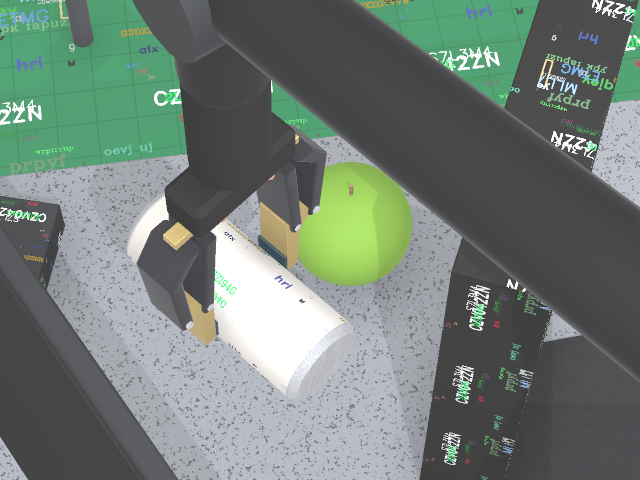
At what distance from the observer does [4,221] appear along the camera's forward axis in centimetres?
110.8

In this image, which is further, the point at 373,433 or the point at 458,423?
the point at 373,433

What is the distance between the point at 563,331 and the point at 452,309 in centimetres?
28.2

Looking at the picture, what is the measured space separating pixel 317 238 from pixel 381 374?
0.101 meters

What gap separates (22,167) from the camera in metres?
2.131

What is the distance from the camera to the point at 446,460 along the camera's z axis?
100.4cm

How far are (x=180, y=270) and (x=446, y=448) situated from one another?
25.5 cm

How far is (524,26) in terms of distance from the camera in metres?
2.248

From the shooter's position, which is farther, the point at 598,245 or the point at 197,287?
the point at 197,287

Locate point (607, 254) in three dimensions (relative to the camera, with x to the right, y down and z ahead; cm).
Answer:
(8.8, 0.4, 50.5)

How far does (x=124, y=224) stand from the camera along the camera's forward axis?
1142 millimetres

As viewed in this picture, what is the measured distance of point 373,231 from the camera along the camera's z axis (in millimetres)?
1061

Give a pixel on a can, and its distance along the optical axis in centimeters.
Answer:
(264, 310), 88.9 centimeters

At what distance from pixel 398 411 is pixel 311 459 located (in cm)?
6.6

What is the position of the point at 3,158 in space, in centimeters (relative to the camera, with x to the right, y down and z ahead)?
(-41.1, -10.6, 213.8)

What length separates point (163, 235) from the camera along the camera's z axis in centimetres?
80.8

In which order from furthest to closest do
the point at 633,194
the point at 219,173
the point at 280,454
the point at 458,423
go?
the point at 633,194 > the point at 280,454 > the point at 458,423 > the point at 219,173

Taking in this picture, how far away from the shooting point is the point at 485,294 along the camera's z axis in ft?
2.672
